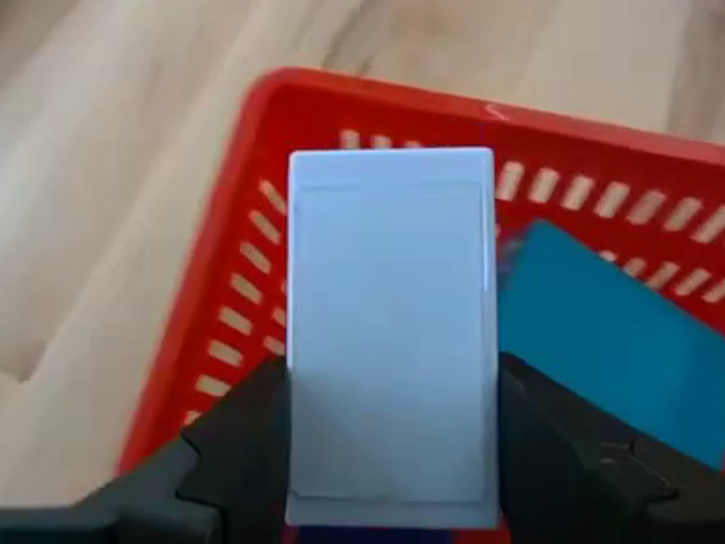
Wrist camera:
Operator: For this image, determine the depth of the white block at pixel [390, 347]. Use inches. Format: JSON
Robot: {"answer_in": 3.9}
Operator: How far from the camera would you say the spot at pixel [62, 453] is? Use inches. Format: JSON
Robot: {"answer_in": 6.1}
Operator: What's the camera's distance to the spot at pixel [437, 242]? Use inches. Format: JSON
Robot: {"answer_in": 4.0}
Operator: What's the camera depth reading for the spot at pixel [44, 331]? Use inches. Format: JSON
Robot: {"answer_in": 6.5}
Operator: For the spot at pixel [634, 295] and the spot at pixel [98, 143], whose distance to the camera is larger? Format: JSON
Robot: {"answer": "spot at pixel [98, 143]"}
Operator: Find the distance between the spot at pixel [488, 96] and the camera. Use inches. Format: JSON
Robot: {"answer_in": 7.1}
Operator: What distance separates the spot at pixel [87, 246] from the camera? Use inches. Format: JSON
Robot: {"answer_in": 6.8}
